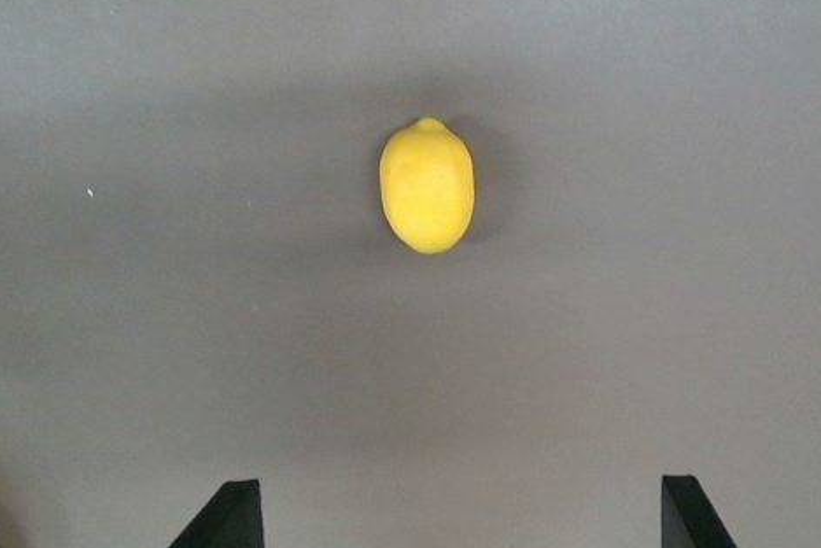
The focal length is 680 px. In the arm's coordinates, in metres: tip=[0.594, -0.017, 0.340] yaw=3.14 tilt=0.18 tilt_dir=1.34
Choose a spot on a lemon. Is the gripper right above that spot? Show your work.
Lemon: pixel (426, 177)
Spot straight below the gripper: (505, 190)
Gap right in the image ≈ -0.049 m
Gap up in the image ≈ 0.021 m
Image right, in the arm's axes = (cos(yaw), sin(yaw)) = (cos(3.14), sin(3.14)) = (-1.000, 0.002)
Image up, in the arm's axes = (-sin(yaw), cos(yaw)) = (-0.002, -1.000)
Move = gap right · image right + gap up · image up = -0.049 · (-1.000, 0.002) + 0.021 · (-0.002, -1.000) = (0.049, -0.021) m
Goal = tip + move = (0.594, -0.017) + (0.049, -0.021) = (0.643, -0.038) m
Distance to move = √(0.049² + (-0.021)²) = 0.053 m
Lined up (within 0.02 m)? 0.053 ≥ 0.02, so no
